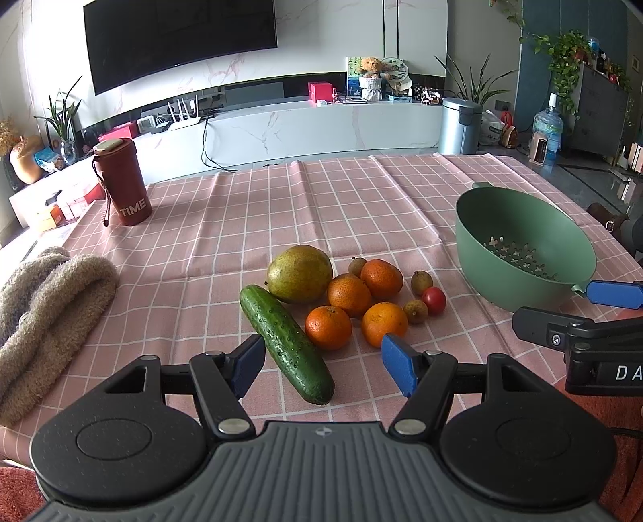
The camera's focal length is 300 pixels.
Query: Sorting the cucumber and the red fruit at pixel [434, 298] by pixel x in descending order, which comes first, the cucumber or the red fruit at pixel [434, 298]?
Result: the red fruit
Query: Is the pixel column number of the red fruit at pixel [434, 298] higher than that of the image's centre column?
Result: yes
